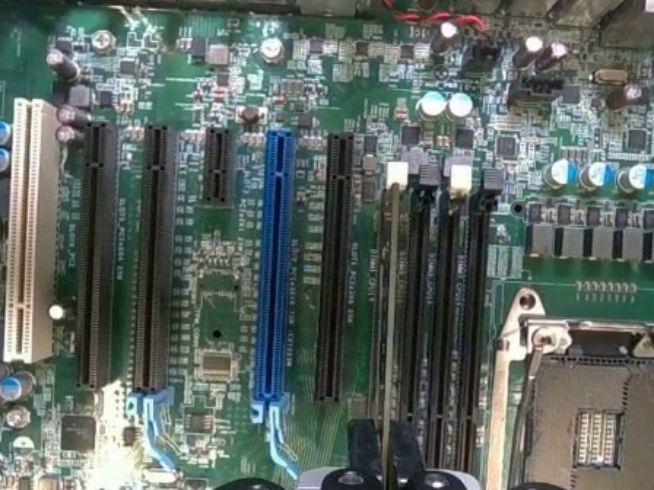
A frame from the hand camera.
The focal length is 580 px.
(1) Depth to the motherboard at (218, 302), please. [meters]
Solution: 0.197
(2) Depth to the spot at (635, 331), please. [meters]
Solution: 0.196
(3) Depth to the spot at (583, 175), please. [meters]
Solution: 0.196
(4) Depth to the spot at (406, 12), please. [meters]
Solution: 0.199
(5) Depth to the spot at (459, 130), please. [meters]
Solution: 0.199
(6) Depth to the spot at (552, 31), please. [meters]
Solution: 0.201
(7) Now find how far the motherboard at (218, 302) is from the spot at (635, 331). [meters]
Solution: 0.145
